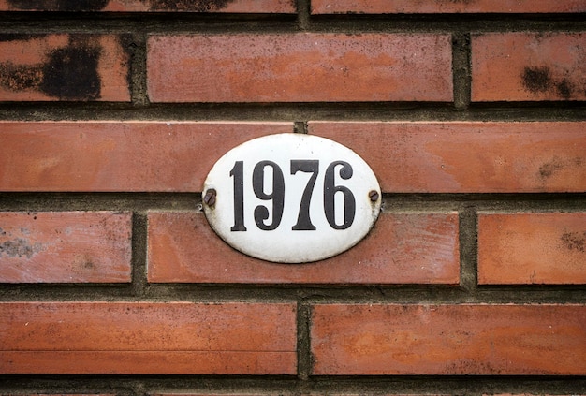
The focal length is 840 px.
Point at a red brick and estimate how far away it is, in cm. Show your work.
Location: (353, 266)
Endpoints: (148, 255), (457, 255)
Apparent size = 457 − 148 = 309 px
True size ≈ 21.5 cm
Depth = focal length × true size ÷ apparent size = 840 × 21.5 ÷ 309 = 58.4 cm
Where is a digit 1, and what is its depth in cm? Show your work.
Location: (239, 196)
Endpoints: (238, 161), (239, 230)
Apparent size = √((239 − 238)² + (230 − 161)²) = 69 px
True size ≈ 4.8 cm
Depth = focal length × true size ÷ apparent size = 840 × 4.8 ÷ 69 = 58.4 cm
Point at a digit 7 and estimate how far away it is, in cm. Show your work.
Location: (307, 192)
Endpoints: (304, 230), (306, 159)
Apparent size = √((306 − 304)² + (230 − 159)²) = 71 px
True size ≈ 4.9 cm
Depth = focal length × true size ÷ apparent size = 840 × 4.9 ÷ 71 = 58.0 cm
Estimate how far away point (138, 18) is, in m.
0.59
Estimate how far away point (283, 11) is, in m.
0.59
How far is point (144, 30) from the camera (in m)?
0.59
